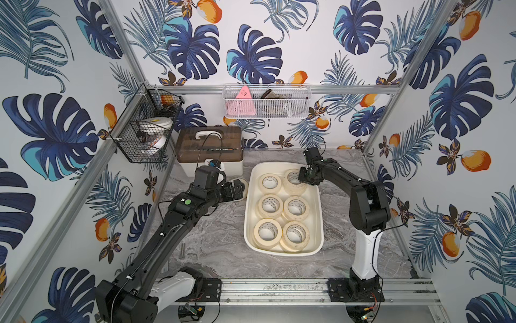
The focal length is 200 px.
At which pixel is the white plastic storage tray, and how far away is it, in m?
(282, 217), 0.932 m
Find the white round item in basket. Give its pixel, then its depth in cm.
(154, 126), 80.6 cm
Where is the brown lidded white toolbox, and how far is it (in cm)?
(226, 146), 93.4 cm
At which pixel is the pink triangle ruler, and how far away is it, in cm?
(243, 105), 88.5 cm
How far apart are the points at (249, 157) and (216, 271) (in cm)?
63.7
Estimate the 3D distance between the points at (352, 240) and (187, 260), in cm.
71.4
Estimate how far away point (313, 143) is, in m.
1.23
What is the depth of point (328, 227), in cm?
92.4
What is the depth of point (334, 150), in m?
1.24
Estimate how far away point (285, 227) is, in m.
0.85
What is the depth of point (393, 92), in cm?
95.8
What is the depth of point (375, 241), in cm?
59.0
